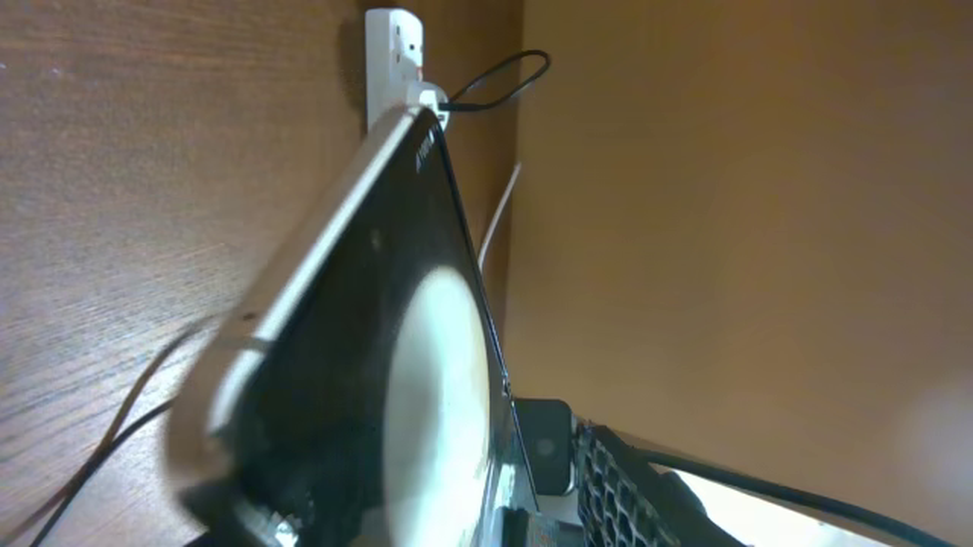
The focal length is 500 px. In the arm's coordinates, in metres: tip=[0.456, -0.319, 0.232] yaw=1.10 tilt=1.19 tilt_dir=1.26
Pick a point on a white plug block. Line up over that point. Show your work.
White plug block: at (393, 28)
Where the gripper would land: (468, 445)
Offset right in the picture ≈ 0.316 m (as if seen from straight overhead; perspective puts the point's pixel left of the landing spot)
Offset up in the picture ≈ 0.131 m
Picture right, in the arm's axes = (cos(yaw), sin(yaw)) = (cos(1.10), sin(1.10)) = (0.454, 0.891)
Picture up, in the arm's axes = (-sin(yaw), cos(yaw)) = (-0.891, 0.454)
Move = offset right · picture right + offset up · picture up = 0.316 · (0.454, 0.891) + 0.131 · (-0.891, 0.454) = (0.027, 0.341) m
New position = tip + move = (0.456, -0.319) + (0.027, 0.341) = (0.483, 0.022) m
Distance to move = √(0.027² + 0.341²) = 0.342 m
Lined up before moving (within 0.02 m)? 0.342 ≥ 0.02, so no
